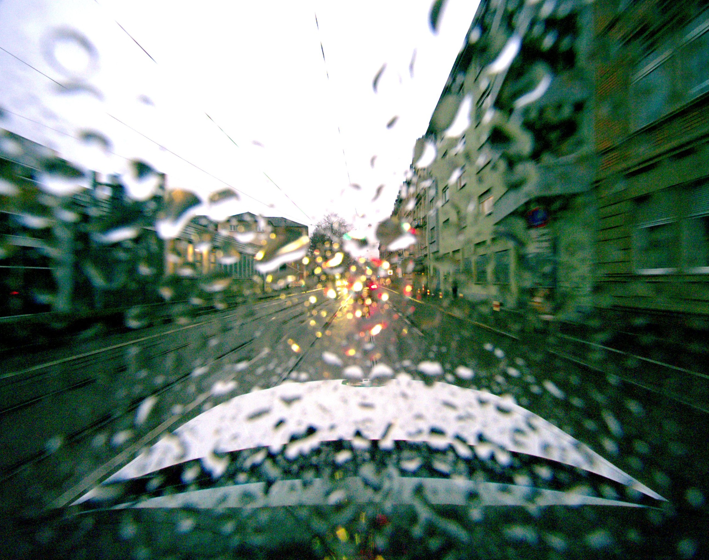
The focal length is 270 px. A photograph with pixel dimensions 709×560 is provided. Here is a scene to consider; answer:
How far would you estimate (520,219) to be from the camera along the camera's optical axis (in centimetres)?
756

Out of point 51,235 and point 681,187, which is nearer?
point 681,187

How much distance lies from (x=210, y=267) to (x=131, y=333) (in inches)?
622

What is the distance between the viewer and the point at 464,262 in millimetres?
18448

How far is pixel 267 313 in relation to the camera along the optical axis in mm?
12520

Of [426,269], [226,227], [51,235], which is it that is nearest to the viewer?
[51,235]

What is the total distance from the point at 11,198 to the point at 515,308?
66.1 feet

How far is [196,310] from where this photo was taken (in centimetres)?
1430

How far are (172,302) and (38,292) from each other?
7335mm

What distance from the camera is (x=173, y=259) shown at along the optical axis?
1852 cm

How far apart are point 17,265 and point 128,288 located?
493cm

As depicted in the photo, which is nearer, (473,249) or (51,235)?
(51,235)

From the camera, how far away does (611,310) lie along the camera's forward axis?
7.25 m

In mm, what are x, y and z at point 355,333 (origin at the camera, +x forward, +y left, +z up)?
(7562, 125, -1557)

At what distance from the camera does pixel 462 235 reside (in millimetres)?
18323

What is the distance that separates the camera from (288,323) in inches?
366

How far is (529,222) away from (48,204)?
1879 cm

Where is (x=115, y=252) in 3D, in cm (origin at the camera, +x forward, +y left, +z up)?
(1411, 1298, 136)

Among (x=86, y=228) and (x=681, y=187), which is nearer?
(x=681, y=187)

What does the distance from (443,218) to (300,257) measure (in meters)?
44.9

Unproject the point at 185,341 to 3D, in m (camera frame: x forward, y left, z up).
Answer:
(6.69, 4.40, -1.58)

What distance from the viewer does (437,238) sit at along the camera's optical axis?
24.0m

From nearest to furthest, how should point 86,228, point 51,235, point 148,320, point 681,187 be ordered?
1. point 681,187
2. point 148,320
3. point 51,235
4. point 86,228
